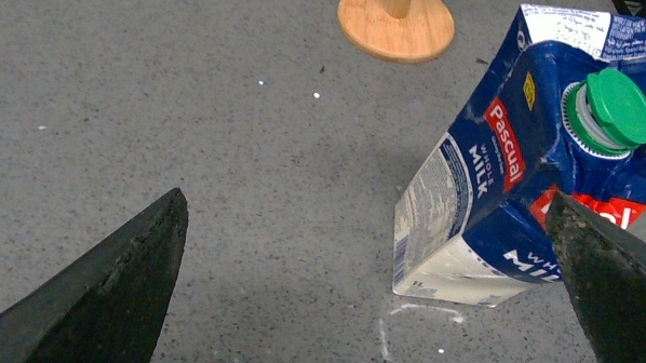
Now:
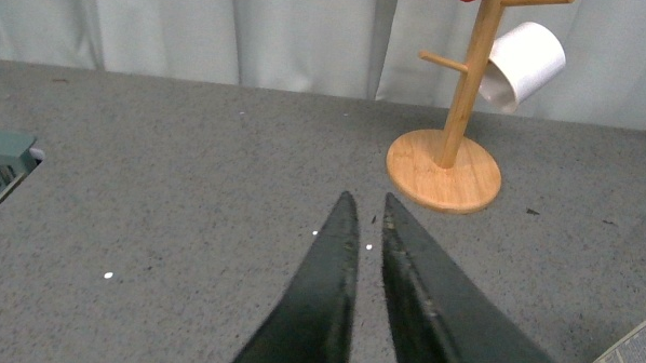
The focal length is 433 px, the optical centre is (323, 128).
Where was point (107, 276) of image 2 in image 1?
[41, 128]
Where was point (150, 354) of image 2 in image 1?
[94, 198]
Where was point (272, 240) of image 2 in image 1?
[216, 90]
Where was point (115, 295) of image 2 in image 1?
[51, 146]
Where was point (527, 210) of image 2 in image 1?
[477, 59]
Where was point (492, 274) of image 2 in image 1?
[437, 119]
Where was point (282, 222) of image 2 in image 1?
[226, 72]
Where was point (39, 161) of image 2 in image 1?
out of view
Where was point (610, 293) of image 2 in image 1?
hidden
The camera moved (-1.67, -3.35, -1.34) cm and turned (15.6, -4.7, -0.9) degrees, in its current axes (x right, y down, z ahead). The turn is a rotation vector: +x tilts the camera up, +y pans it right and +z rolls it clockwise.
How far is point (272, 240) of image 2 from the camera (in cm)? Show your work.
Match in image 1: (216, 90)
Lens distortion: small
Corrected for the turn = (216, 90) rotated by (-15.6, 4.7, 0.9) degrees = (252, 207)
Disparity in y = 207 - 240 = -33 px
Pixels from centre = 207 - 128 = 79 px
Depth = (focal length × move down - pixels from centre × move ahead) / disparity = (433 × (-3.35) - 79 × (-1.34)) / (-33) = (-1450.55 - (-105.86)) / (-33) = -1344.69 / (-33) = 40.7 cm
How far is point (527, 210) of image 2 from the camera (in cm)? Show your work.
Match in image 1: (477, 59)
Lens distortion: small
Corrected for the turn = (477, 59) rotated by (-15.6, 4.7, 0.9) degrees = (518, 180)
Disparity in y = 180 - 210 = -30 px
Pixels from centre = 180 - 128 = 52 px
Depth = (focal length × move down - pixels from centre × move ahead) / disparity = (433 × (-3.35) - 52 × (-1.34)) / (-30) = (-1450.55 - (-69.68)) / (-30) = -1380.87 / (-30) = 46.0 cm
